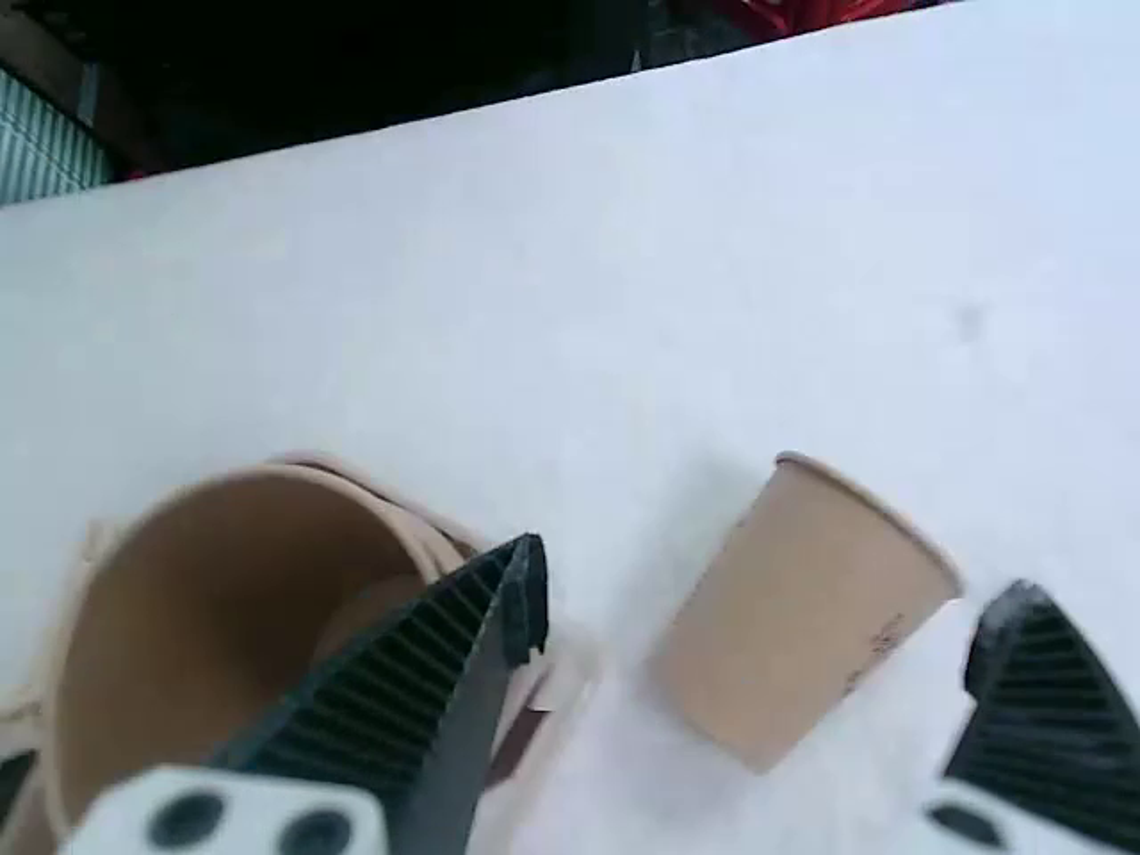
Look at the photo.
**Estimate the distance from the camera to the loose paper cup.
[A] 40.5cm
[B] 23.9cm
[C] 14.2cm
[D] 68.5cm**
B

**longest dimension the loose paper cup
[A] 8.8cm
[B] 16.4cm
[C] 4.8cm**
A

**How wide do my fingers need to spread to hold the loose paper cup?
[A] 2.1cm
[B] 1.3cm
[C] 3.5cm
[D] 5.8cm**
D

